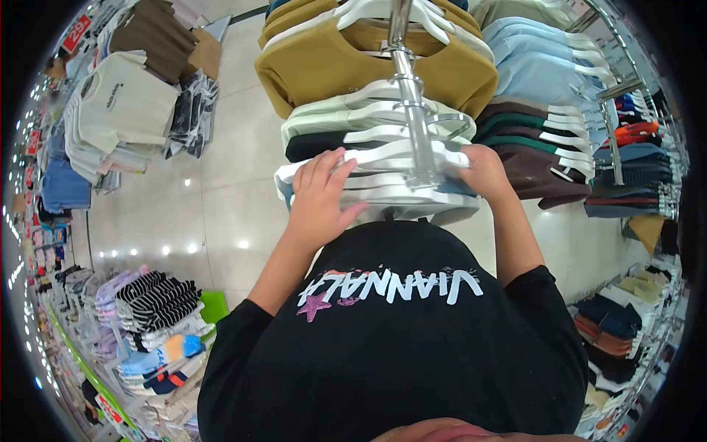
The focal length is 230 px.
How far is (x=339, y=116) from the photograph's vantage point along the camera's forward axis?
40.2cm

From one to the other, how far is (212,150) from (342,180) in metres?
1.782

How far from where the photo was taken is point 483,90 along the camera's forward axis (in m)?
0.346

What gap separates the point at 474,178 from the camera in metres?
0.365

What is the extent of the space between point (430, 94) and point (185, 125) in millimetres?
1688

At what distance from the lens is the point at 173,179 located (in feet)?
5.093

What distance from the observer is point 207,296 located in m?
1.677

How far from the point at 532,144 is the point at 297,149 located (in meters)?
0.604

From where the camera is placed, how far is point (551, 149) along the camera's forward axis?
0.395 m

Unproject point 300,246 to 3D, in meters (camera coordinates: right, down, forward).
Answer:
(-0.080, 0.031, 0.358)

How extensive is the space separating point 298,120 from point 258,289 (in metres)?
0.349

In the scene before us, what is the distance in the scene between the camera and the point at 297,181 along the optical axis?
354mm

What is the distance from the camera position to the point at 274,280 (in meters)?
0.354

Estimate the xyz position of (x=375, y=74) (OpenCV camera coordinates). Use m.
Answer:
(0.049, -0.298, 0.369)

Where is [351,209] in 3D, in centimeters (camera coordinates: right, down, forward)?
(0.2, -3.0, 37.5)

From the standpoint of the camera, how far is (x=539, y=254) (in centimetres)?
30.0

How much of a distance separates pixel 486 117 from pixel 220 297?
2122mm
